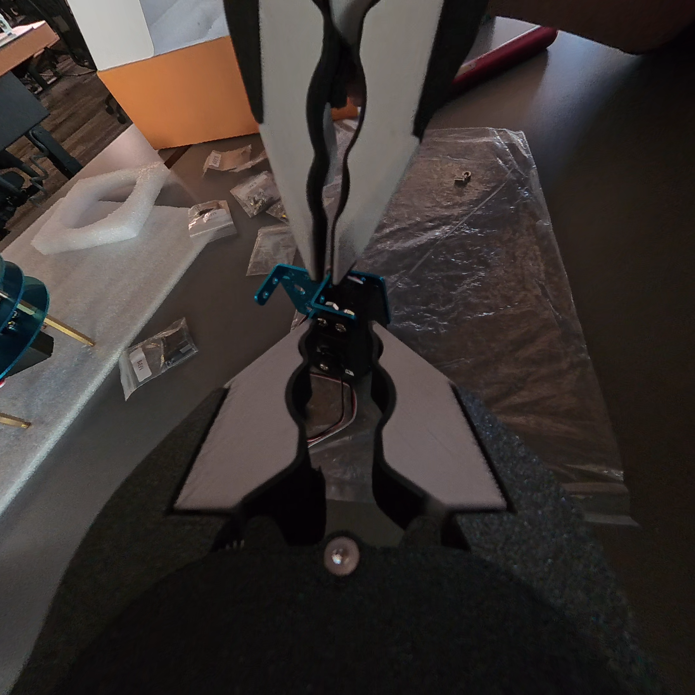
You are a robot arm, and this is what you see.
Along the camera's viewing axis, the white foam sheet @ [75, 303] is 286 millimetres out.
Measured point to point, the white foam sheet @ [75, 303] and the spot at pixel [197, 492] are 320 millimetres apart.
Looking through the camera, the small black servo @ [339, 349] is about 156 millimetres away.
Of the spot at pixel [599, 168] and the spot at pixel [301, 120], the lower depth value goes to the spot at pixel [301, 120].
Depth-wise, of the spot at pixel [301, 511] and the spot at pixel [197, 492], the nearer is the spot at pixel [197, 492].
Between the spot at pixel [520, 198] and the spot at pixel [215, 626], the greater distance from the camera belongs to the spot at pixel [520, 198].
